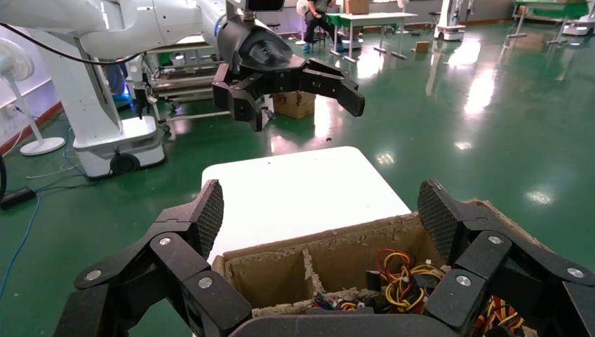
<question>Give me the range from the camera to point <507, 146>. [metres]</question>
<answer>2.632 m</answer>
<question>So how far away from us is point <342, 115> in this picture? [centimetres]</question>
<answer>326.0 cm</answer>
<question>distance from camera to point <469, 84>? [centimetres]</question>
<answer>402.5 cm</answer>
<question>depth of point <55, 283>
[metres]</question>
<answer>1.536 m</answer>
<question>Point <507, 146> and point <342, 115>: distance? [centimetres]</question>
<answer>153.3 cm</answer>
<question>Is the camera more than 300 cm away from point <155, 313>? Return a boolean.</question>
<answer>false</answer>
